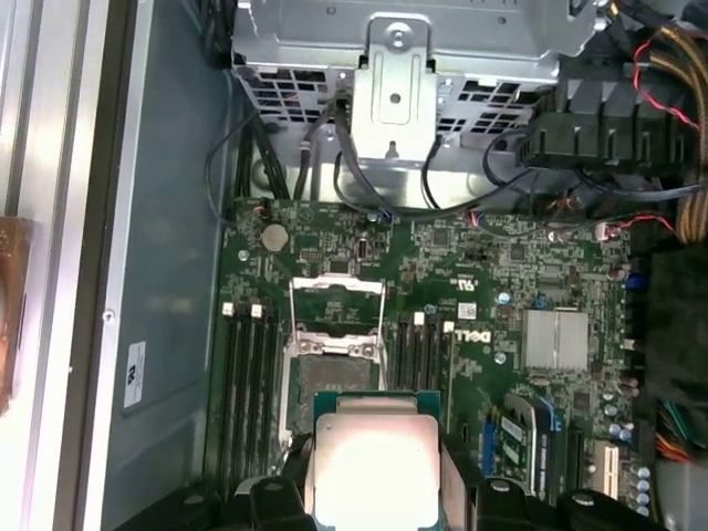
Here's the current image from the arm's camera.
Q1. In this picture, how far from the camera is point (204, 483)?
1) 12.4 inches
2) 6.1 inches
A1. 1

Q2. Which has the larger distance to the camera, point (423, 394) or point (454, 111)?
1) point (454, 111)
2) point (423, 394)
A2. 1

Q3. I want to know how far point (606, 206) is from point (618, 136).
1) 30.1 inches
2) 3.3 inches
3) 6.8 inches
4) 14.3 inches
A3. 2

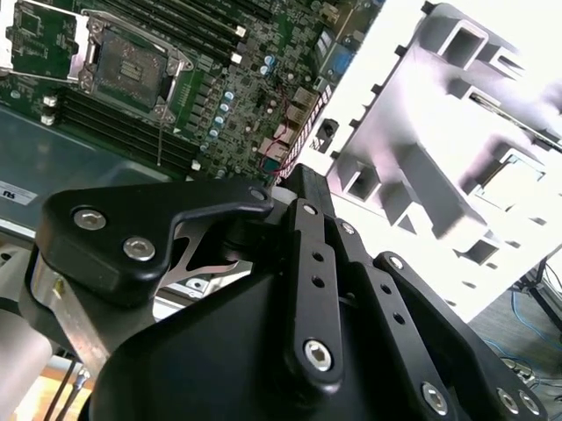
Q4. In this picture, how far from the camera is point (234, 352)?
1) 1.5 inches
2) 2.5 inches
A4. 2

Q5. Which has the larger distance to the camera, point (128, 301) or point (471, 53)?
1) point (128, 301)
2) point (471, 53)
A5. 2

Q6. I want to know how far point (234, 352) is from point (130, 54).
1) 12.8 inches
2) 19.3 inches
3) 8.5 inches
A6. 1

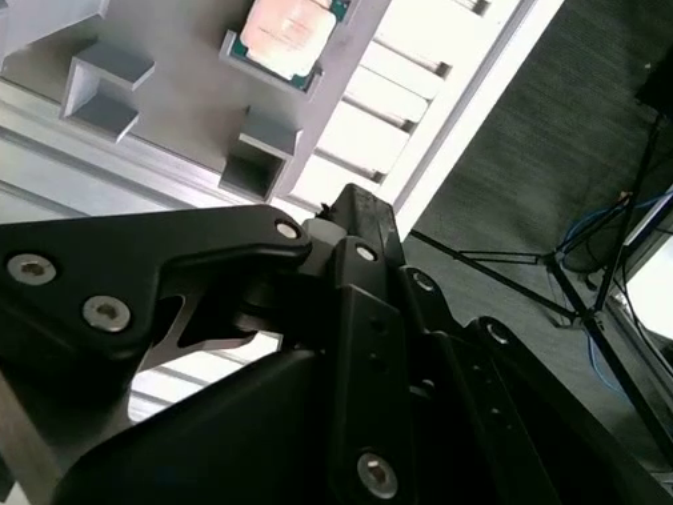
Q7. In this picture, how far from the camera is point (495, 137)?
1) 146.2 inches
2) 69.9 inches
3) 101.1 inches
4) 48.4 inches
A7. 4

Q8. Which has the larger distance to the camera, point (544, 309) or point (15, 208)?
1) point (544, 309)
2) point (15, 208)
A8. 1

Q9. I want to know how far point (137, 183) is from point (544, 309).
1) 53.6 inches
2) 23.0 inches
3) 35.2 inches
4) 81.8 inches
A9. 1

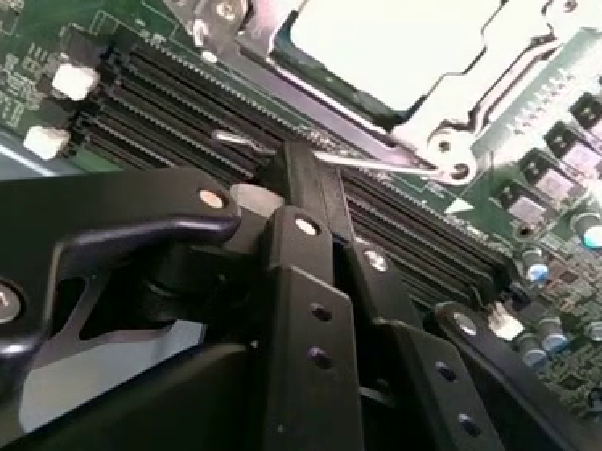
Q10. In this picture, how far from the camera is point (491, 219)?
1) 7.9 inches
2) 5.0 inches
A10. 1

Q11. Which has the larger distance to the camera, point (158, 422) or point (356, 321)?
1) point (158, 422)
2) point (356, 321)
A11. 2

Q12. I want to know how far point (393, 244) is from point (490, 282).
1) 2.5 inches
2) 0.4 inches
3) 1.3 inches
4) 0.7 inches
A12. 3

